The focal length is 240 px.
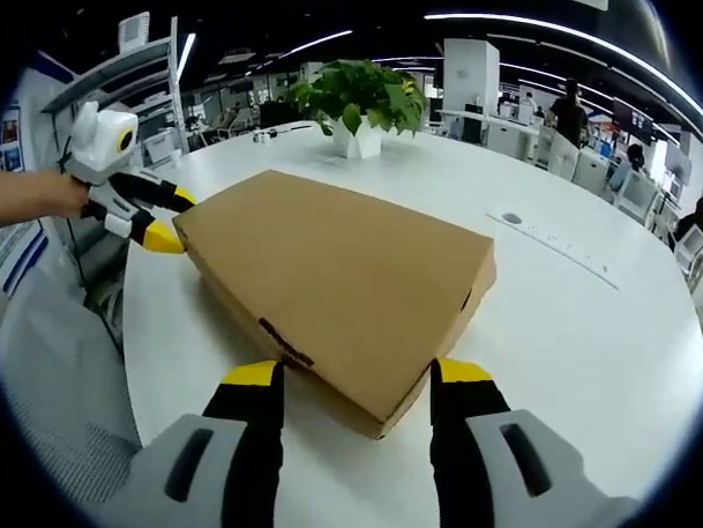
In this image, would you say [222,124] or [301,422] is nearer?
[301,422]

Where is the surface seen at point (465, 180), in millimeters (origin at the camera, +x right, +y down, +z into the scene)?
(268, -193, 502)

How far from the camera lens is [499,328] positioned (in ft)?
0.677

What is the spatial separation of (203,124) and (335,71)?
19.453 ft

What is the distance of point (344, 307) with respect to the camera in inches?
4.70

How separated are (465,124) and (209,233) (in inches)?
197.26

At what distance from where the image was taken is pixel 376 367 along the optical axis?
0.094 m

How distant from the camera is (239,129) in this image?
4.500m

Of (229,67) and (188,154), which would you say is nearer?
(188,154)

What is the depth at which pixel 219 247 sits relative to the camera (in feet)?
0.545

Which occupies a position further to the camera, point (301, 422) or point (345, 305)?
point (301, 422)

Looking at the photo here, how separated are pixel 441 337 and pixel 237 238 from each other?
15.8 cm

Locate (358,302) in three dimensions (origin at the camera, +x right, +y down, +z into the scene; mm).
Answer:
(3, 19, 122)

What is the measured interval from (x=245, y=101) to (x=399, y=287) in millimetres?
7201

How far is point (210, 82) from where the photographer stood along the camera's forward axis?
13.968 feet

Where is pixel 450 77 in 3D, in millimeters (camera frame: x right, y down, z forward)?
(2192, -4095, 3879)

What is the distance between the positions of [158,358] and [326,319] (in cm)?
22.3

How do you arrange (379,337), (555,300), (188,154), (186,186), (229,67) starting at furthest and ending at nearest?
(229,67) → (188,154) → (186,186) → (555,300) → (379,337)

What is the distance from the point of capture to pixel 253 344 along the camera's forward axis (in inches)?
8.27

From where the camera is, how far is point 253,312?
119 mm

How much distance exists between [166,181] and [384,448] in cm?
35.7

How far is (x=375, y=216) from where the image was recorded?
0.186 meters

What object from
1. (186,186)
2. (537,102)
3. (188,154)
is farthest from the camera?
(537,102)
